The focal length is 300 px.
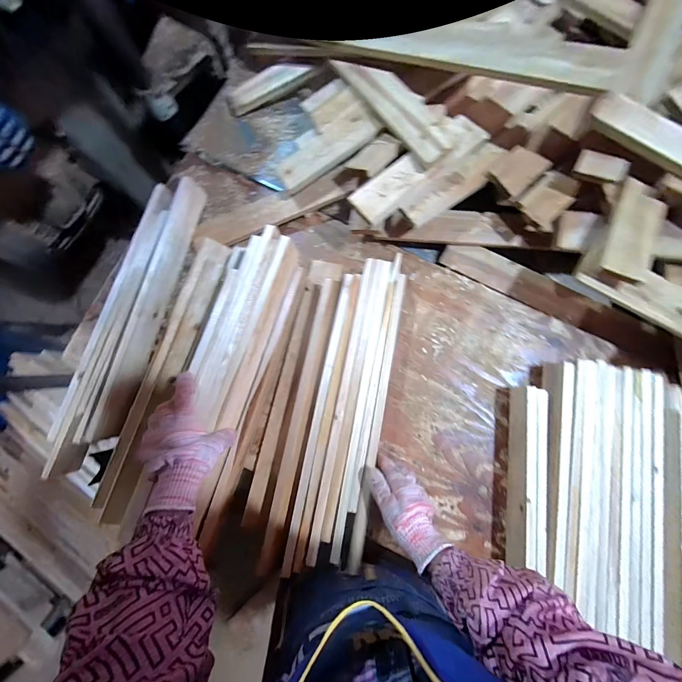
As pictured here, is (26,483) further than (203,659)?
Yes

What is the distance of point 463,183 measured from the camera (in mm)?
528

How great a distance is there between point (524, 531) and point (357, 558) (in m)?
0.262

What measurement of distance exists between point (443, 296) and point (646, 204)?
318 mm

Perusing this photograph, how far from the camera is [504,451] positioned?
1.766 feet

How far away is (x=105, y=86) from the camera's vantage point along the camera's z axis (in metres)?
0.735

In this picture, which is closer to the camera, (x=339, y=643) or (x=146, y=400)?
(x=339, y=643)

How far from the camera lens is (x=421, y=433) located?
1.794ft

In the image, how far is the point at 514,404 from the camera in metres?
0.534

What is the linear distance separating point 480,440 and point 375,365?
0.238 m

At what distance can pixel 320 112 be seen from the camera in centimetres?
58.3

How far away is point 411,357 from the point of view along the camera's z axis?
1.875 feet

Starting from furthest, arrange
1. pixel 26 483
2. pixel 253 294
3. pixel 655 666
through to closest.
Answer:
pixel 26 483 > pixel 253 294 > pixel 655 666

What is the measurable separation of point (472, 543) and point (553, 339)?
1.286 feet

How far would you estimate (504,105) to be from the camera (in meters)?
0.570

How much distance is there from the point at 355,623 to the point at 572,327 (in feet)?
1.917

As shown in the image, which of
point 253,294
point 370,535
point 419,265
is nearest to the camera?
point 253,294

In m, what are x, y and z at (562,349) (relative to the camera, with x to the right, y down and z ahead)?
(0.410, 0.016, 0.559)

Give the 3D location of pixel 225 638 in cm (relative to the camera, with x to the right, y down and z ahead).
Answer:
(-39.6, 102.4, 104.0)

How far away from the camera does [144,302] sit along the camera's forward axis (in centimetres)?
54.8

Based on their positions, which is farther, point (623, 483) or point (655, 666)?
point (623, 483)

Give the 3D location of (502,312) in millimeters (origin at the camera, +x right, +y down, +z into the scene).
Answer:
(309, -54, 577)

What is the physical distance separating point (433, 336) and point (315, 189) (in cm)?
37.6
